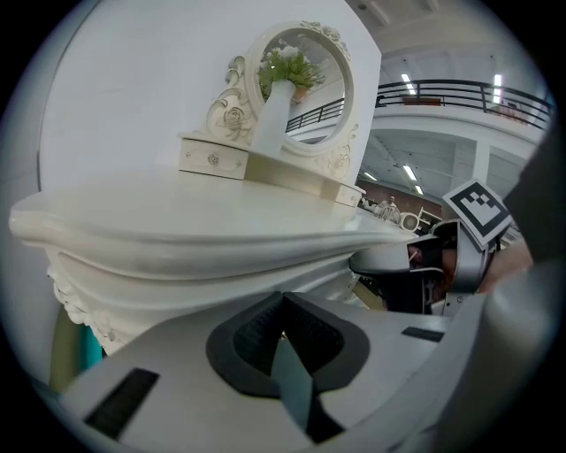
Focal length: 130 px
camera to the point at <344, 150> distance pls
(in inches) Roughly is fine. 22 in
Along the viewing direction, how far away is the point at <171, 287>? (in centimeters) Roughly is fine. 6 cm
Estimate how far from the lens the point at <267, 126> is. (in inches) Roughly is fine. 13 in
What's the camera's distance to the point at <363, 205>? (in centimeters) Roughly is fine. 57 cm
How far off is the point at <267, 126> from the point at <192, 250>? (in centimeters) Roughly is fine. 39 cm
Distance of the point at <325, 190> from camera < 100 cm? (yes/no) yes
